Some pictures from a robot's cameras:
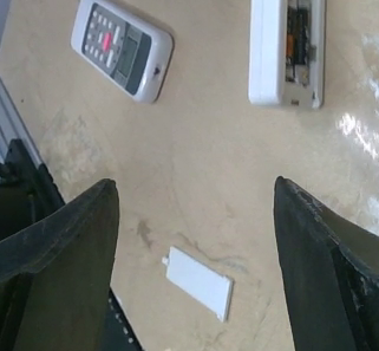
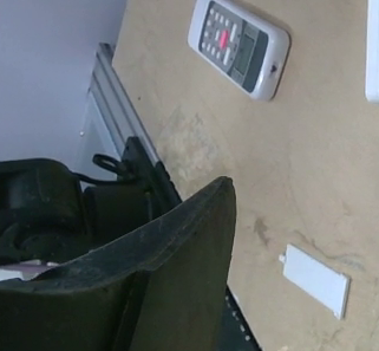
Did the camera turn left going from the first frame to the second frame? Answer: Yes.
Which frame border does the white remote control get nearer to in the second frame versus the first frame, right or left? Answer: Right.
